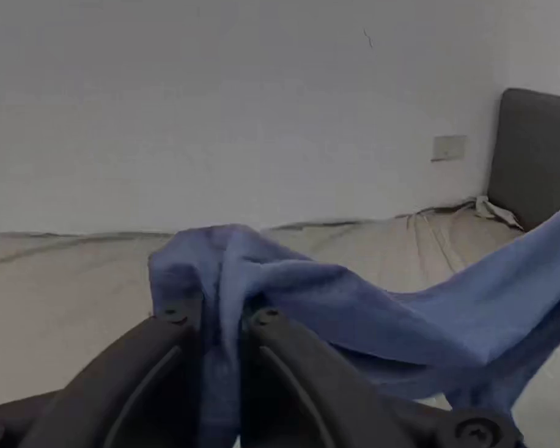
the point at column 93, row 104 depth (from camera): 90.3 cm
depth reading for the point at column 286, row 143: 110.3 cm
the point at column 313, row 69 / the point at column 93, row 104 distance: 70.2 cm
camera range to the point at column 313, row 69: 100.8 cm
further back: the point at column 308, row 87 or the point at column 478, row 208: the point at column 478, row 208
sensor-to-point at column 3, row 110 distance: 83.2 cm
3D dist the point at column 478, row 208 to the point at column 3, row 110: 180.7 cm
